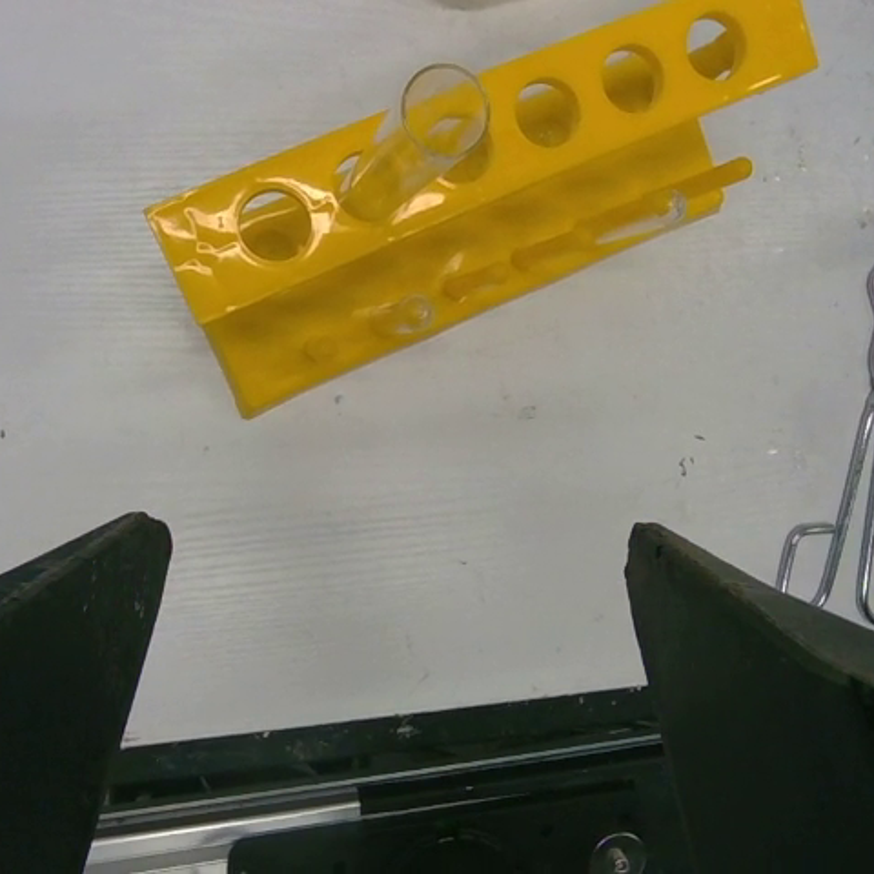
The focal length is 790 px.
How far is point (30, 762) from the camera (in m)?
0.099
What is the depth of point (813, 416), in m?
0.387
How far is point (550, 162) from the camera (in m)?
0.257
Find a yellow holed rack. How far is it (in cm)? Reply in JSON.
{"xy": [426, 272], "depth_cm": 33.2}
